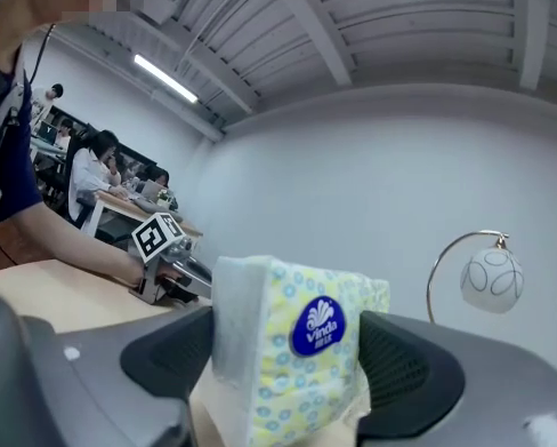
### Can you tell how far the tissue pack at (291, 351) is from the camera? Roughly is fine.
6 centimetres

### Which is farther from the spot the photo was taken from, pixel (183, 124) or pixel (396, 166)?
pixel (183, 124)

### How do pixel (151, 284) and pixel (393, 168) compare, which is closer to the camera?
pixel (151, 284)

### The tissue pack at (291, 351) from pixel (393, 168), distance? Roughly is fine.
145 centimetres

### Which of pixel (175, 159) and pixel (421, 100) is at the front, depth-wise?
pixel (421, 100)

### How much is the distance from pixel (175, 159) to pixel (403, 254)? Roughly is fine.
476 centimetres

